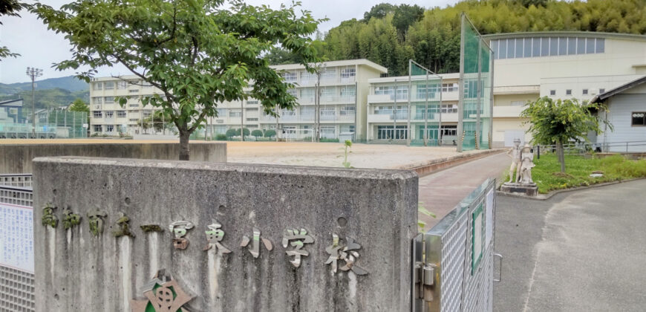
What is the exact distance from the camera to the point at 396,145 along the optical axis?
42344 mm

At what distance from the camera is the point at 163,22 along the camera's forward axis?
5266mm

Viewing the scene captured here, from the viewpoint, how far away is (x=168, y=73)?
17.5 feet

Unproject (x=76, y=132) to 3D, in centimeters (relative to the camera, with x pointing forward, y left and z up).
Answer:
(4391, 2477, 235)

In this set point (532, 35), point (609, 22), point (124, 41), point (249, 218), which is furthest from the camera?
point (609, 22)

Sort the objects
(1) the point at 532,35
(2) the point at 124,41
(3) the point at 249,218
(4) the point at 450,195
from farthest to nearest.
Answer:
(1) the point at 532,35, (4) the point at 450,195, (2) the point at 124,41, (3) the point at 249,218

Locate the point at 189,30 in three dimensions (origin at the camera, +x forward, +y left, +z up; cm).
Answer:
(543, 166, 157)

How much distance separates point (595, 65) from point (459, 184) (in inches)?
1772

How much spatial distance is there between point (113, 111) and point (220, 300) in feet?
245

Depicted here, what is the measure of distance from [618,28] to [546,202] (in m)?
63.6

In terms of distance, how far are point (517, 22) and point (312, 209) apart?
7189 cm

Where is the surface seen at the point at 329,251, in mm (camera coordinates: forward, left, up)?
(1787, -26, -391)

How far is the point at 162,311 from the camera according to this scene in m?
2.22

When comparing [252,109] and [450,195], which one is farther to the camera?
[252,109]

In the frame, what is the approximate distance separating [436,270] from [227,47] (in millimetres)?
4720

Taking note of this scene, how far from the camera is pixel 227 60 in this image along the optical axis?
19.9 ft

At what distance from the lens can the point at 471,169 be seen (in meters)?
15.2

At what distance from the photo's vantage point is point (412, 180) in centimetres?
171

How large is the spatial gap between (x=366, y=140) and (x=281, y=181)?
5332 centimetres

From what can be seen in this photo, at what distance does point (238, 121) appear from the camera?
66812 millimetres

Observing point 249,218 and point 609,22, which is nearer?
point 249,218

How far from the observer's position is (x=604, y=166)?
55.4 feet
